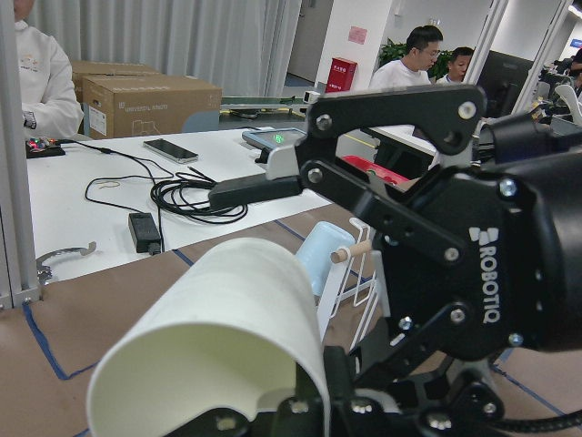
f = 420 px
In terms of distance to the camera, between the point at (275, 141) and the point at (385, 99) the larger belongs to the point at (275, 141).
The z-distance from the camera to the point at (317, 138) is 0.5 feet.
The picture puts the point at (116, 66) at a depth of 10.6 feet.
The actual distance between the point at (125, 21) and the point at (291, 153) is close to 12.3 feet.
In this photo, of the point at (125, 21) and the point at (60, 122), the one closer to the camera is the point at (60, 122).
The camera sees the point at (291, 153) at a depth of 0.5 feet.
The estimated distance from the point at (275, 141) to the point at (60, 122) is 2.3 feet.
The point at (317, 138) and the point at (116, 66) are 11.7 feet apart.
